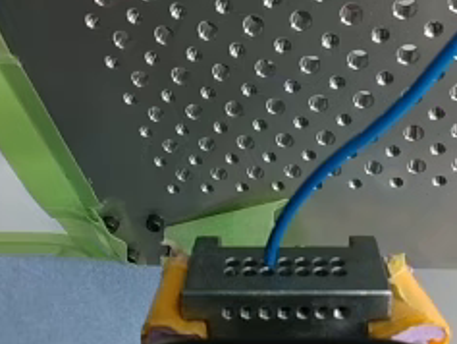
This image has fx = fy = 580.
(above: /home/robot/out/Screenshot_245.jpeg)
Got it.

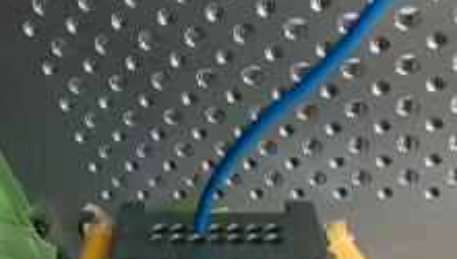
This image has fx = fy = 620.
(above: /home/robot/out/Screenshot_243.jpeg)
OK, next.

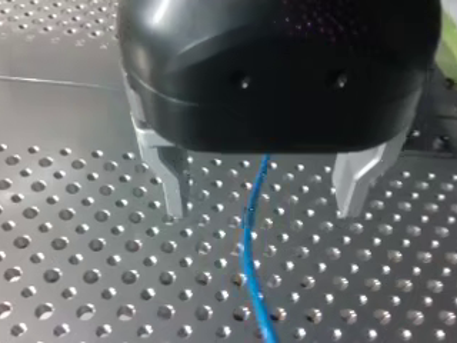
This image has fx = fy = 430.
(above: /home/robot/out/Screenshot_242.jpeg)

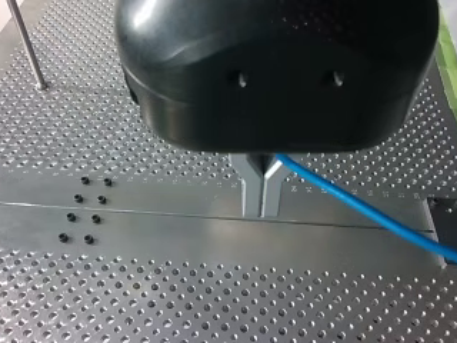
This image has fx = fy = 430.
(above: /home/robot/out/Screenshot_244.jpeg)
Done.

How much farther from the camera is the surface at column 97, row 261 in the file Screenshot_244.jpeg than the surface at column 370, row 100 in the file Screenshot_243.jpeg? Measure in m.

0.237m

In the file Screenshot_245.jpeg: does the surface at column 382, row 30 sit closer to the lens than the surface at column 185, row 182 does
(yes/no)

Yes

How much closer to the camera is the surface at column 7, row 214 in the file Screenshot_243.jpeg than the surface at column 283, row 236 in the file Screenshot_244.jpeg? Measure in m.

0.166m

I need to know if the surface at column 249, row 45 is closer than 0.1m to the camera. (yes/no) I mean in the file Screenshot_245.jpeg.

No

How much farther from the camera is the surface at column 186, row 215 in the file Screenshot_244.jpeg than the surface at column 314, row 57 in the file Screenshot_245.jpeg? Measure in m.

0.296m

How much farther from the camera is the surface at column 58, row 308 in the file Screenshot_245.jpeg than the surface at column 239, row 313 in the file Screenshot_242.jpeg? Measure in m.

0.221m

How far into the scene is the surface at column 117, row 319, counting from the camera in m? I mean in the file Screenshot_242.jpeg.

Approx. 0.220m

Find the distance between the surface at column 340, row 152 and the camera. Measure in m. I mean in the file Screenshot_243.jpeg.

Approx. 0.283m

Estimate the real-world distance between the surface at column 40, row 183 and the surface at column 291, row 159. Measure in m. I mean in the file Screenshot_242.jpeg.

Approx. 0.169m

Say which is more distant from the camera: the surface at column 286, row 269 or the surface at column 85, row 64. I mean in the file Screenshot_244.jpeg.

The surface at column 85, row 64

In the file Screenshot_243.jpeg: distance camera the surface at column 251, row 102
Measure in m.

Approx. 0.272m

